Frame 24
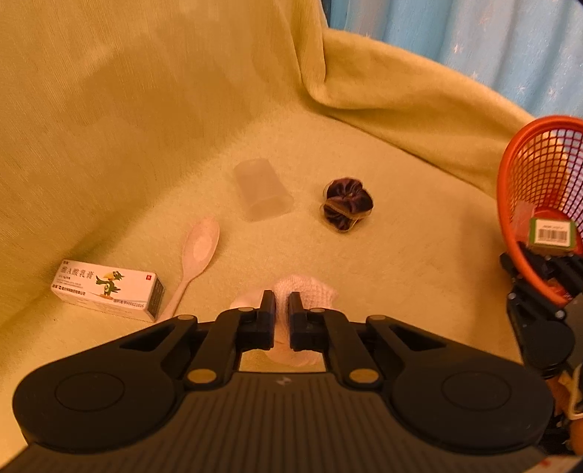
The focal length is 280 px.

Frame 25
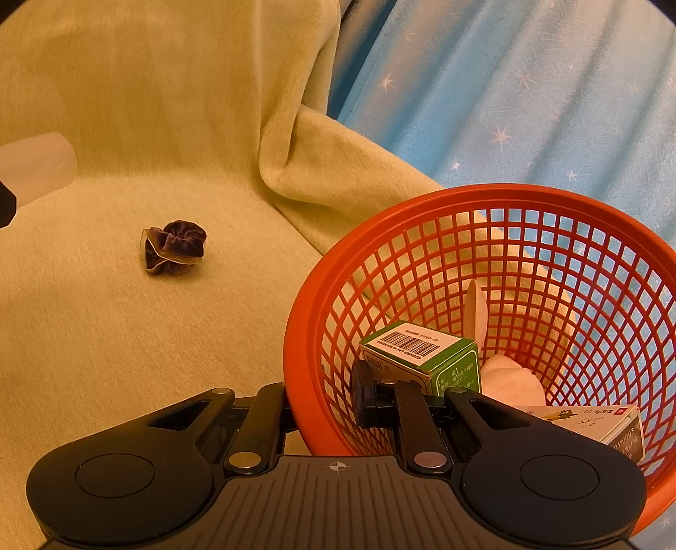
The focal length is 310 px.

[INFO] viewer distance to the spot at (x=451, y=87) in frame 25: 0.404 m
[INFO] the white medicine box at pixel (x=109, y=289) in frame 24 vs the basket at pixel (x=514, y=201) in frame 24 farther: the basket
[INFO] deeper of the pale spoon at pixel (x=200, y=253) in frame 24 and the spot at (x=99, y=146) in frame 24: the pale spoon at pixel (x=200, y=253) in frame 24
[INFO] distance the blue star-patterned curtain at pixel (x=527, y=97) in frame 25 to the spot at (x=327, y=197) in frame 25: 0.380 m
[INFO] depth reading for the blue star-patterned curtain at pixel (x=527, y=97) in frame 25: 0.345 m
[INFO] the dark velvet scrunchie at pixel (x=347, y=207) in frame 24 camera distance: 0.289 m
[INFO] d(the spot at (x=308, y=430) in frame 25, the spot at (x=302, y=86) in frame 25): 0.563 m
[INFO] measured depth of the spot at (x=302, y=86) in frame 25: 0.466 m
